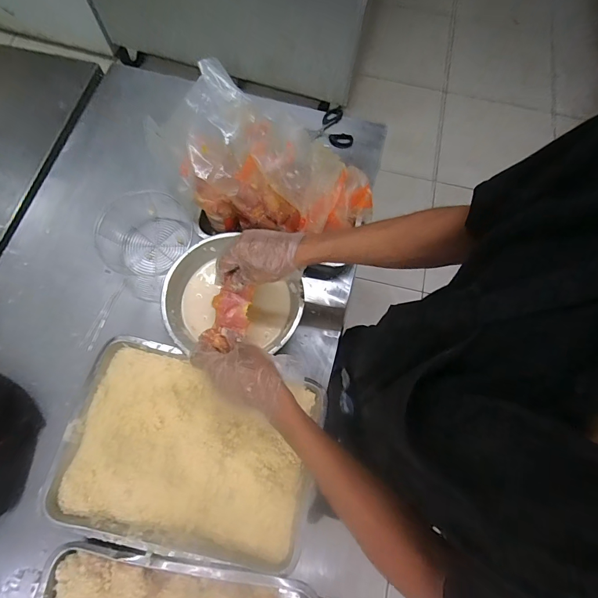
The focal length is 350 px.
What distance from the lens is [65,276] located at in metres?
0.663

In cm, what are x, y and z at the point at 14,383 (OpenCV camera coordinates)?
(-47.3, 14.0, 58.7)

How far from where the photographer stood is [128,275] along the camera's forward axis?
658 mm

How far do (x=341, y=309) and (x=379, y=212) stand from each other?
1555 millimetres

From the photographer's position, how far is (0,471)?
54.0cm

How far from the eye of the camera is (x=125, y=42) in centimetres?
182.5

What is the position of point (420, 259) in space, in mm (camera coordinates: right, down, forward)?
(166, -54, 483)

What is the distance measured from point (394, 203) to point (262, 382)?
184.0 cm

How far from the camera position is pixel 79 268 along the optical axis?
0.669m

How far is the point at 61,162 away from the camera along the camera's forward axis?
0.751 metres

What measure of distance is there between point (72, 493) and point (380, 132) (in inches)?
34.81

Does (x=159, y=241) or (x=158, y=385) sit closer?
(x=158, y=385)

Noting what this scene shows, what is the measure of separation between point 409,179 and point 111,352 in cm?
171.6

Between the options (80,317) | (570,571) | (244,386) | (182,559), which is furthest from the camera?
(80,317)

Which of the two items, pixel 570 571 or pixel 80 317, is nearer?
pixel 570 571

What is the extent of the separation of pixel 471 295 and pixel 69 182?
80.1 centimetres

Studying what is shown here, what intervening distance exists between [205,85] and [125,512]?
66.6cm

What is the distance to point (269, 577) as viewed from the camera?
496 millimetres

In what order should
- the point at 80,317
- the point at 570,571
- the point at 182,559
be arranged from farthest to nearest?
1. the point at 80,317
2. the point at 182,559
3. the point at 570,571

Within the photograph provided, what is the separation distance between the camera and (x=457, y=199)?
194.5cm

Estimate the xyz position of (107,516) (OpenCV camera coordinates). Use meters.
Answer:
(-0.286, 0.324, 0.527)

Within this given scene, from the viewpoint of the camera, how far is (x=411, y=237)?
0.467 metres

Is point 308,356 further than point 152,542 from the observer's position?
Yes
